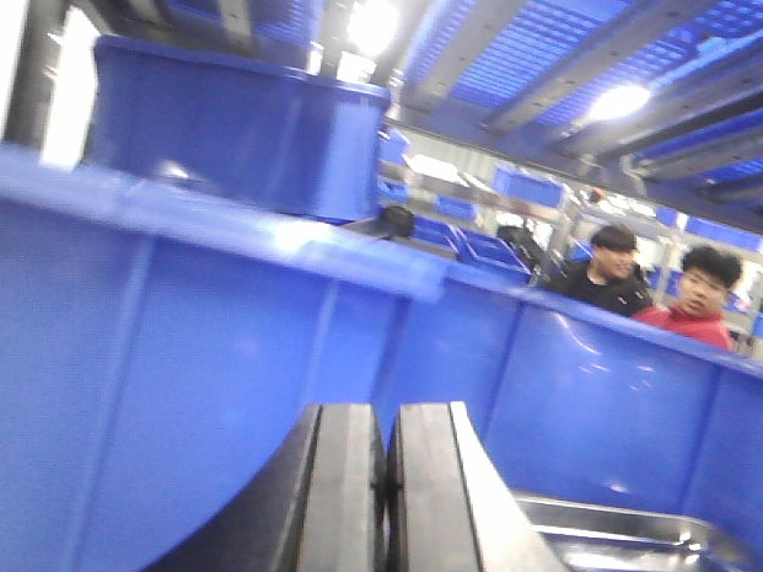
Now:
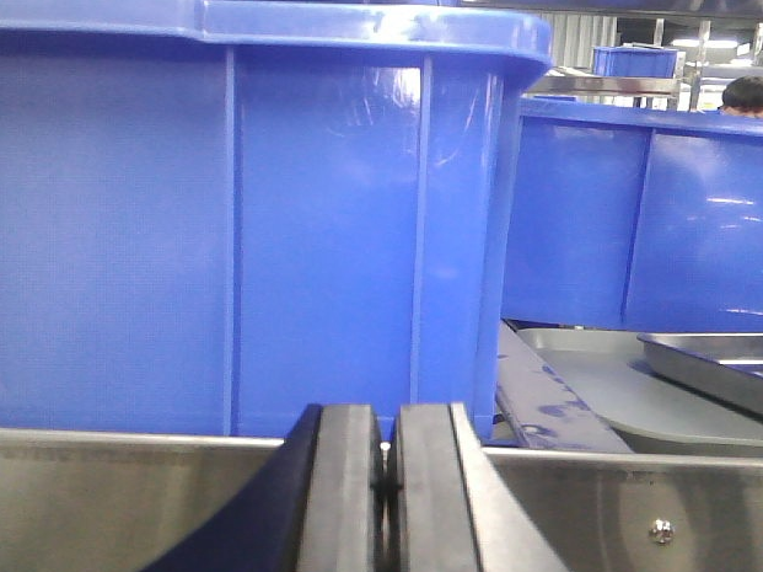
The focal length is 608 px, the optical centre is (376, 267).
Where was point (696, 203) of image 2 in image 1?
[551, 375]
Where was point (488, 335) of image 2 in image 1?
hidden
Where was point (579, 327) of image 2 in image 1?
hidden
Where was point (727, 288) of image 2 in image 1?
[568, 456]
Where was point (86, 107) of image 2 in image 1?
out of view
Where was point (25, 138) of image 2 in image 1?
out of view
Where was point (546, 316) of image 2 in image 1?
hidden
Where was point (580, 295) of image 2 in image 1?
hidden
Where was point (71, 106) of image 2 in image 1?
out of view
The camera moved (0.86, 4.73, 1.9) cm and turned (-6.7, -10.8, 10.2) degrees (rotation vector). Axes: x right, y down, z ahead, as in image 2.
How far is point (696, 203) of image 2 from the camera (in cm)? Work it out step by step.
In image 1: (551, 375)
Lens distortion: small
Without the rotation = (551, 375) rotated by (6.7, 10.8, -10.2) degrees = (692, 263)
Parallax in y = 263 - 203 = 60 px
Pixels from centre = 263 - 267 = -4 px
Depth = (focal length · move down - pixels from centre · move ahead) / parallax = (608 · 4.73 - (-4) · 1.9) / 60 = (2875.84 - (-7.6)) / 60 = 2883.44 / 60 = 48.1 cm
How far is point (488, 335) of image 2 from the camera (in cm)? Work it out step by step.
In image 1: hidden, so can't triangulate
Depth ≈ 24.4 cm
